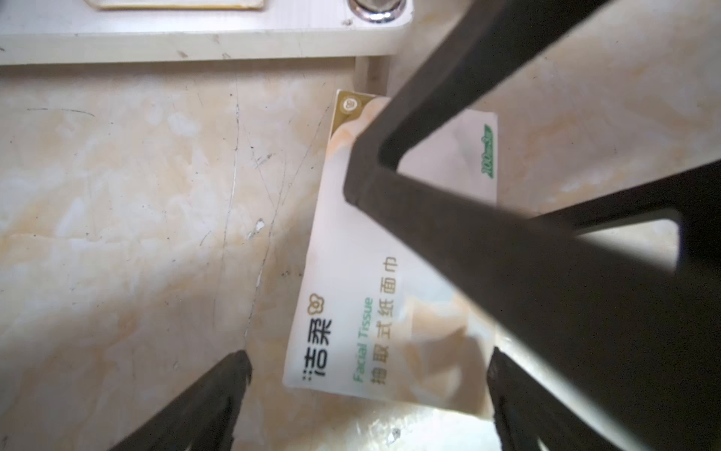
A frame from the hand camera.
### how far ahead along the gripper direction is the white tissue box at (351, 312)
14 mm

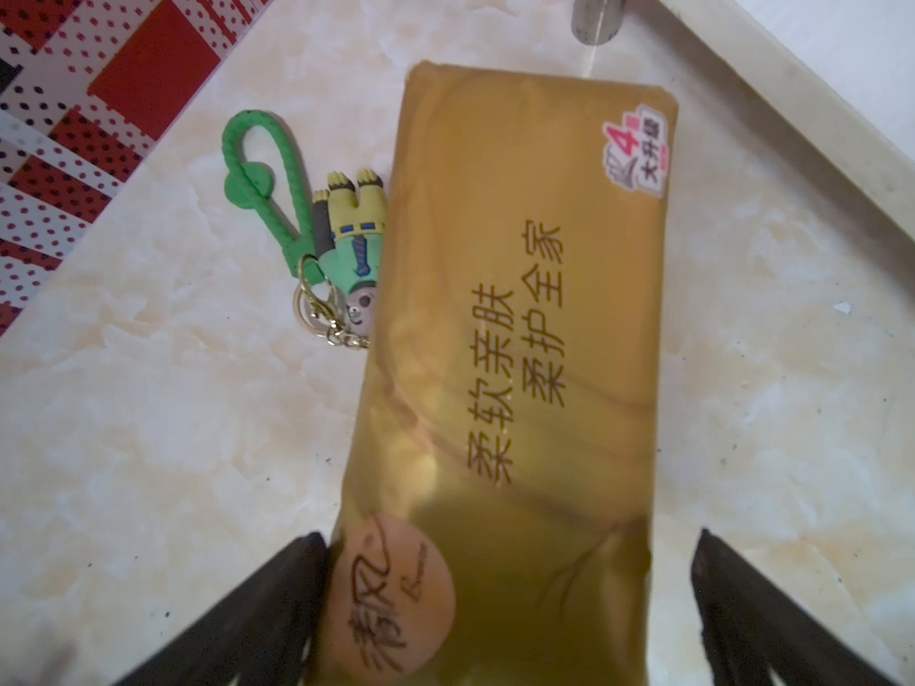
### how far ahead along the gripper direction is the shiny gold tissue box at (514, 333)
17 mm

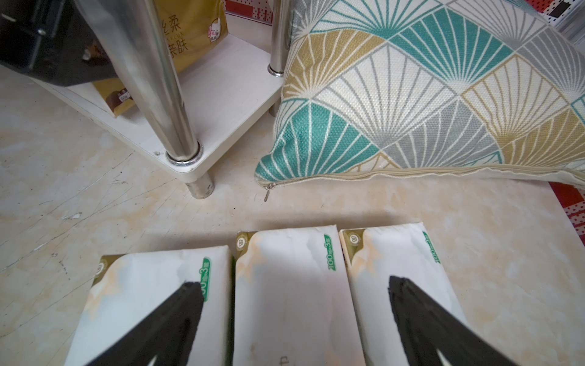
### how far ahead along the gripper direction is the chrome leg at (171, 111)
83 mm

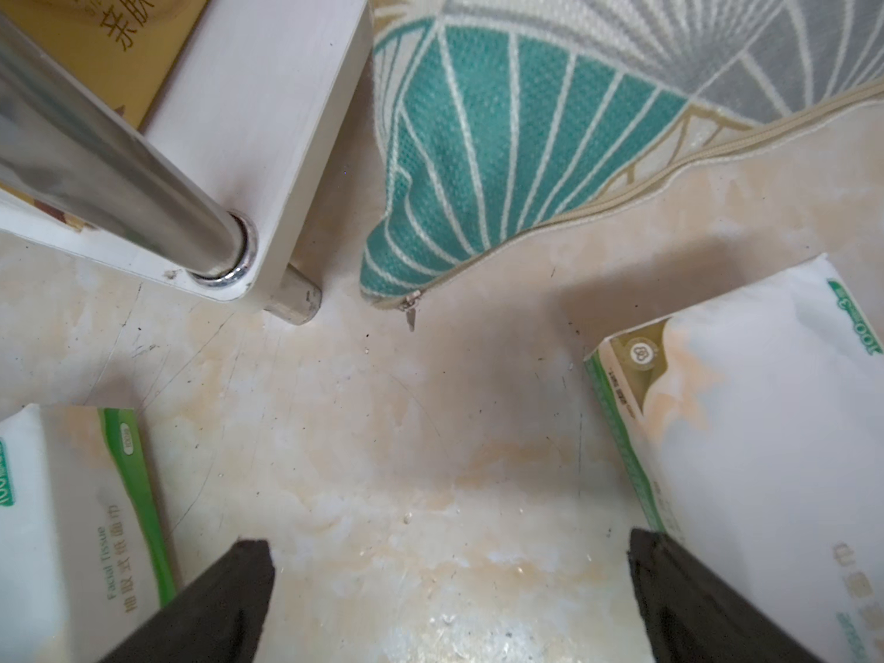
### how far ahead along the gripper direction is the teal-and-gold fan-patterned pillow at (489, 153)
46 mm

